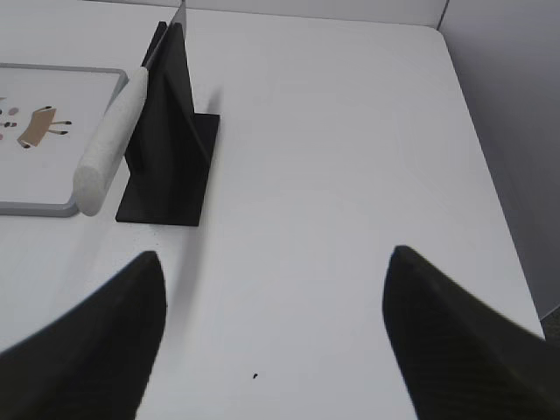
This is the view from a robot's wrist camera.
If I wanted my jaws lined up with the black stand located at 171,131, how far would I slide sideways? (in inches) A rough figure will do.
4 in to the left
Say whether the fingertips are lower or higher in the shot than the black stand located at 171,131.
lower
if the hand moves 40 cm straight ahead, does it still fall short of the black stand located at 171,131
no
